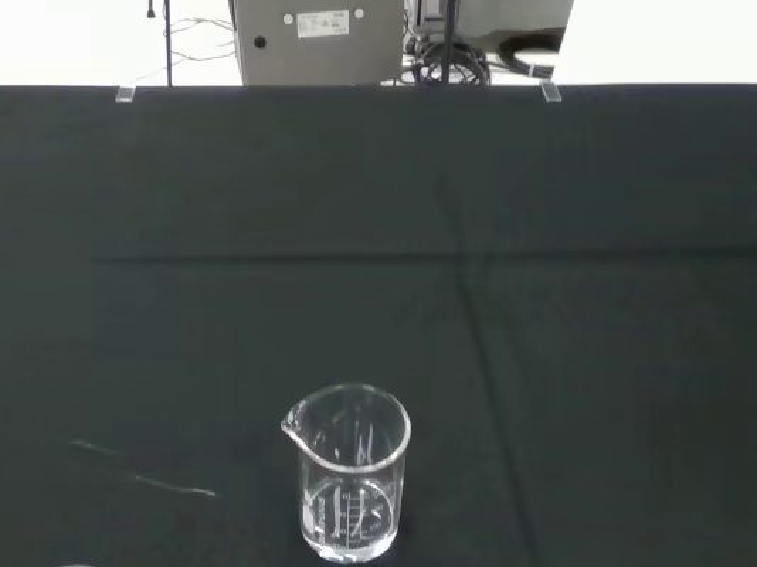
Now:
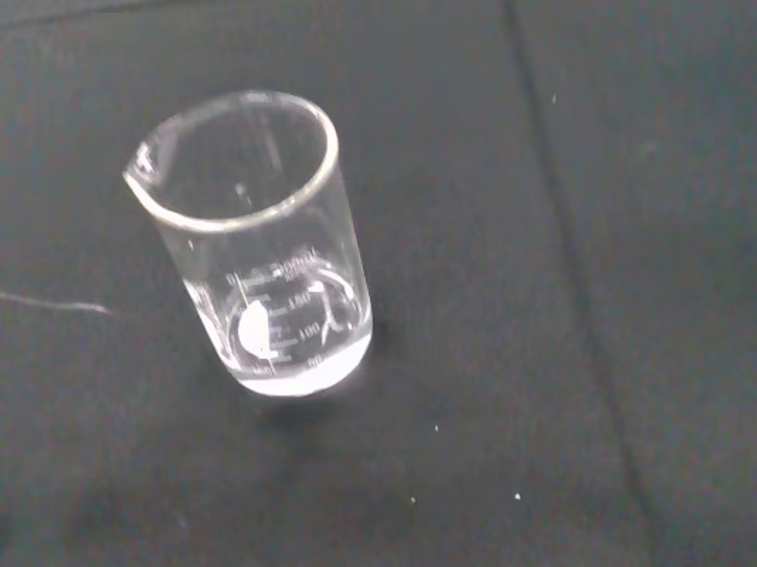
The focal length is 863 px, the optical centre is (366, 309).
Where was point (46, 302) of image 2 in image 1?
[172, 484]
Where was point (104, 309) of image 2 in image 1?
[213, 494]
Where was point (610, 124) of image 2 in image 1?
[535, 394]
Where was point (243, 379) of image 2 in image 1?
[319, 549]
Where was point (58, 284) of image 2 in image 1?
[179, 471]
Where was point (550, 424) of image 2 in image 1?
out of view
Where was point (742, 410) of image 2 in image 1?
out of view
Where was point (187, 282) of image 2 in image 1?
[309, 490]
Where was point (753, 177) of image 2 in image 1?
[620, 442]
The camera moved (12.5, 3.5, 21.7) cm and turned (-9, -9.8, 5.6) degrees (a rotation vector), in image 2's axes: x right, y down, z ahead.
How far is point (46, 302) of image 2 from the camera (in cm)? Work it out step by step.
Same point in image 1: (172, 484)
Lens distortion: small
With the camera's turn undone = (172, 484) rotated by (9, 9.8, -5.6) degrees = (336, 354)
Shift in x = 336 - 46 = 290 px
Pixels from centre = 336 - 366 = -30 px
Depth = (focal length · move right - pixels from centre · move ahead) / shift = (863 · 12.5 - (-30) · 21.7) / 290 = (10787.5 - (-651)) / 290 = 11438.5 / 290 = 39.4 cm
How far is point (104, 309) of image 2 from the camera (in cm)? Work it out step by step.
Same point in image 1: (213, 494)
Lens distortion: small
With the camera's turn undone = (213, 494) rotated by (9, 9.8, -5.6) degrees = (375, 360)
Shift in x = 375 - 104 = 271 px
Pixels from centre = 375 - 366 = 9 px
Depth = (focal length · move right - pixels from centre · move ahead) / shift = (863 · 12.5 - 9 · 21.7) / 271 = (10787.5 - 195.3) / 271 = 10592.2 / 271 = 39.1 cm
